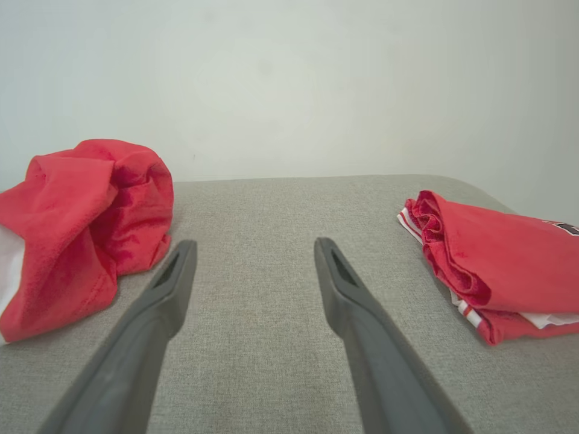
[request] Give an estimate of the distance between the point at (374, 250) and the point at (163, 129). (Unit: mm) Digits only.
[reply] 496
[request] Tell me the distance from the viewpoint to the point at (18, 76). (Unit: mm) Digits only.
[reply] 522
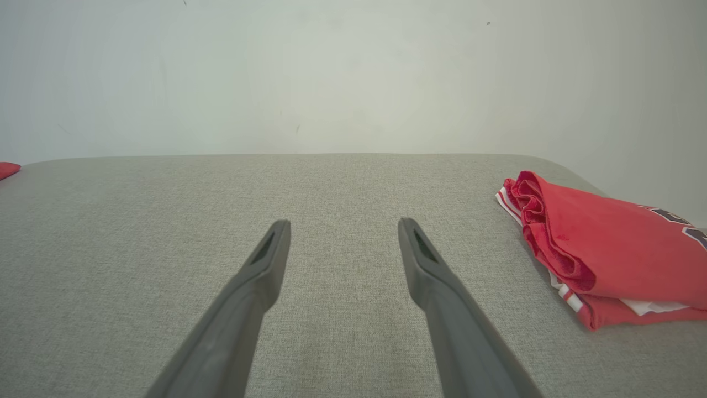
[request] Give an estimate of the distance between the point at (575, 176) and the point at (318, 307). (Unit: mm) Digits only.
[reply] 457
[request] Tell me the distance from the viewpoint to the point at (575, 176). (Unit: mm) Digits only.
[reply] 419
